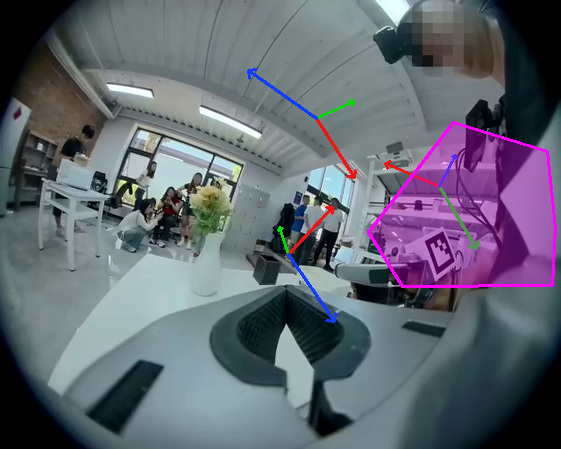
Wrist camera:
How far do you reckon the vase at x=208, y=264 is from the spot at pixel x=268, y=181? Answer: 13.4 feet
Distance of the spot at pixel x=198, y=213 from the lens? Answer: 1.2 feet
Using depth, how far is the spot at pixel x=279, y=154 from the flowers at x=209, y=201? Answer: 11.7 feet
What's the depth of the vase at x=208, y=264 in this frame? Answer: 1.2 feet
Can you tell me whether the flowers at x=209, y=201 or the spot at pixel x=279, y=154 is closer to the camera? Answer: the flowers at x=209, y=201
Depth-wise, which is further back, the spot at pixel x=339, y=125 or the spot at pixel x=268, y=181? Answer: the spot at pixel x=268, y=181
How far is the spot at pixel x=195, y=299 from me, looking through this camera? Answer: 1.1 feet
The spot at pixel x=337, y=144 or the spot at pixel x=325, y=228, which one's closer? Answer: the spot at pixel x=337, y=144
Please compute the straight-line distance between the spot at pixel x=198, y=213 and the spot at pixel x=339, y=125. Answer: 8.2 feet
